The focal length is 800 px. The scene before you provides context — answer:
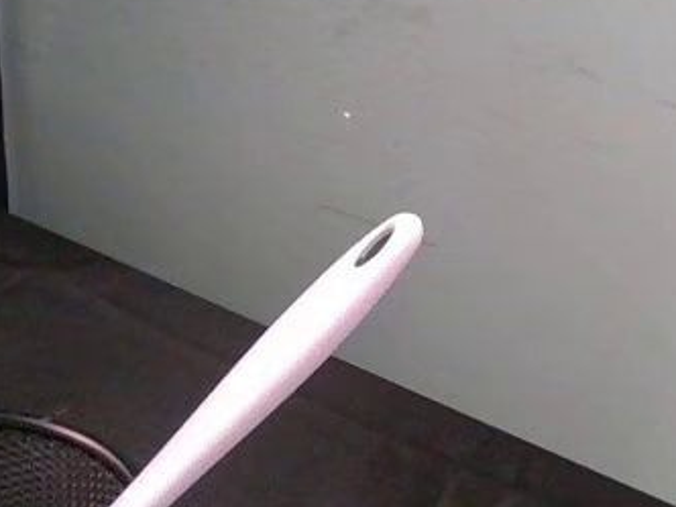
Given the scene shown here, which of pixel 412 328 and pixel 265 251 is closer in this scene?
pixel 412 328

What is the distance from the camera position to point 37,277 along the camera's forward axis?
46.3 centimetres

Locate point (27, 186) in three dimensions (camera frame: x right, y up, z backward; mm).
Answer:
(-352, 74, -980)

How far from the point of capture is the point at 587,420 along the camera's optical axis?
0.719m

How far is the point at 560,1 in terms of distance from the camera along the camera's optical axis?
62.0 centimetres

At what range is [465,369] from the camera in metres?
0.766

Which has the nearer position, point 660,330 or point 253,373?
point 253,373

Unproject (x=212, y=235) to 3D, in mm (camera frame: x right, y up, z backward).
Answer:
(-128, 17, -865)

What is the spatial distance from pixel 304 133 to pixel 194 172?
0.465 ft

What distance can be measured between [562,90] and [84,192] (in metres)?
0.549

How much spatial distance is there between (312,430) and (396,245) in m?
0.234

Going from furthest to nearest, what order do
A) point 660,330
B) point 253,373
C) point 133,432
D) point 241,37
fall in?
point 241,37 → point 660,330 → point 133,432 → point 253,373

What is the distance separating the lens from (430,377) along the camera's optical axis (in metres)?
0.788

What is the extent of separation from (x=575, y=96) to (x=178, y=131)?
0.405 metres

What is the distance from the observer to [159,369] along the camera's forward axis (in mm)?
404

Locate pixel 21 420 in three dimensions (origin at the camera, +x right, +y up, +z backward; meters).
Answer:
(-0.077, -0.041, -0.203)

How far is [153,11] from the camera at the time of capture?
0.815m

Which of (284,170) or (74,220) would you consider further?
(74,220)

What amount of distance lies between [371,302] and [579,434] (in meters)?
0.633

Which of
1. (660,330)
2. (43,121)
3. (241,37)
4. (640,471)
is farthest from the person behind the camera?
(43,121)

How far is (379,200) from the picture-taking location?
2.470 feet

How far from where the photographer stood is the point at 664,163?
61.5 centimetres

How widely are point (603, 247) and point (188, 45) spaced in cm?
43.5
